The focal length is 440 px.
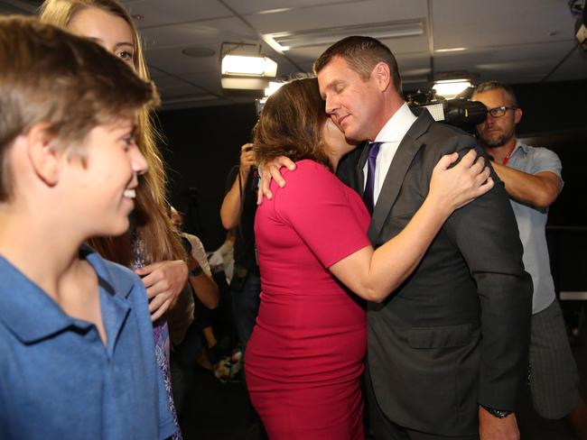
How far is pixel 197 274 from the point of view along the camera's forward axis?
1944 millimetres

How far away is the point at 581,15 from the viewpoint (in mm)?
3059

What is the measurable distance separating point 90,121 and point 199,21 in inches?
122

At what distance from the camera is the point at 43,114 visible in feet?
1.75

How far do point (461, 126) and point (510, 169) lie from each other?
0.65 meters

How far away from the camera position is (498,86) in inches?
99.4

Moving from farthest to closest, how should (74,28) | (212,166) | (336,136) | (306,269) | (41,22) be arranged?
(212,166), (336,136), (306,269), (74,28), (41,22)

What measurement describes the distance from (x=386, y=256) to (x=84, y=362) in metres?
0.74

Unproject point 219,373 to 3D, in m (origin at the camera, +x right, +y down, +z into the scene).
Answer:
(-0.62, 1.29, 3.67)

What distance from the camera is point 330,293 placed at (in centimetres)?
130

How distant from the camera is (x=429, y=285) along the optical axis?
1.21m

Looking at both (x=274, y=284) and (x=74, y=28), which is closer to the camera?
(x=74, y=28)

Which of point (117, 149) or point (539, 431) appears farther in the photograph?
point (539, 431)

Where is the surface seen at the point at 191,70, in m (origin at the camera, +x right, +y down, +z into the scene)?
(-1.13, -1.66, 4.83)

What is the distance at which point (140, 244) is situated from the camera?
105 centimetres

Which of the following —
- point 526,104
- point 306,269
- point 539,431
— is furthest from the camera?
point 526,104

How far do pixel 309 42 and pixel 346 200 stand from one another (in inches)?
120

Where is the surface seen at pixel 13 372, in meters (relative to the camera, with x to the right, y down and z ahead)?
(-0.36, 0.19, 0.55)

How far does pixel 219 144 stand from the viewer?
7.43m

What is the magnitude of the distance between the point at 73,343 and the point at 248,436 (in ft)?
6.06

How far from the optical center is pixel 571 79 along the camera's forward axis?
5.97 metres

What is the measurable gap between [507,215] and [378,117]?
21.4 inches

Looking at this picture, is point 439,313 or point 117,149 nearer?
point 117,149
